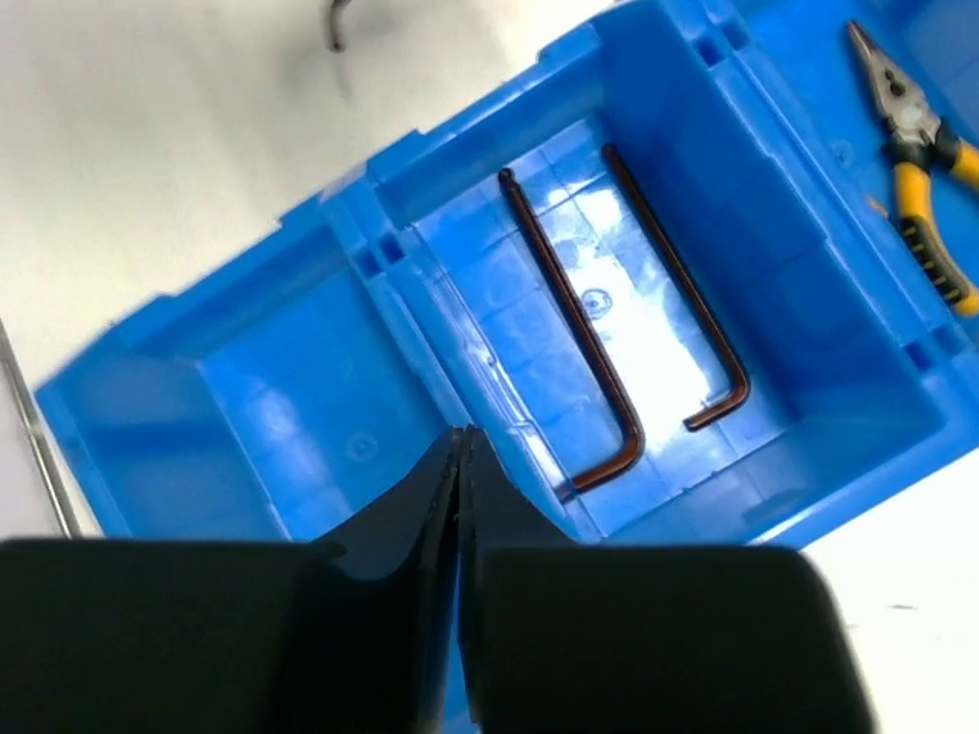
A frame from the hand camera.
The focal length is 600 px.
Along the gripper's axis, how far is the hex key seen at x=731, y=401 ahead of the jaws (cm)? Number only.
10.7
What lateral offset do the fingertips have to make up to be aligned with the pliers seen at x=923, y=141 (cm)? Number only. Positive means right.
22.6
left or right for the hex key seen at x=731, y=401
right
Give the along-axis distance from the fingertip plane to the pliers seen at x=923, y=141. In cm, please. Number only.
20.4
